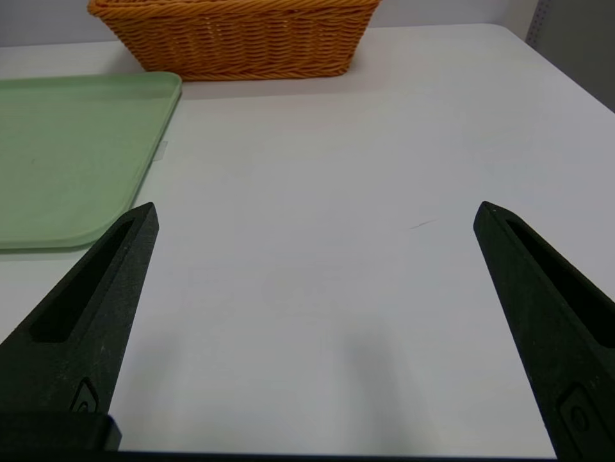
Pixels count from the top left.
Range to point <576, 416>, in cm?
7.7cm
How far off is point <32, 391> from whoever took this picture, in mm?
60mm
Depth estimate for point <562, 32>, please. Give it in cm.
63.5cm
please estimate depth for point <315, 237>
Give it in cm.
26.6cm
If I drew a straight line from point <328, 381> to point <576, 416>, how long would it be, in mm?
128mm
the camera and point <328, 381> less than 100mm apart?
No
